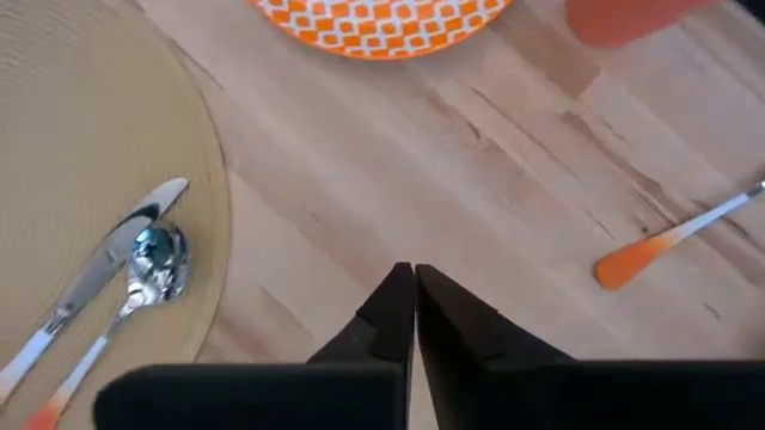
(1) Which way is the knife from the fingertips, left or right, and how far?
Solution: Left by 191 mm
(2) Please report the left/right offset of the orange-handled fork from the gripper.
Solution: Right by 150 mm
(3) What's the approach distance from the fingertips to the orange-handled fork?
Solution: Roughly 134 mm
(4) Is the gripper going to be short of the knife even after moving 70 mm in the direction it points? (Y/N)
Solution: Y
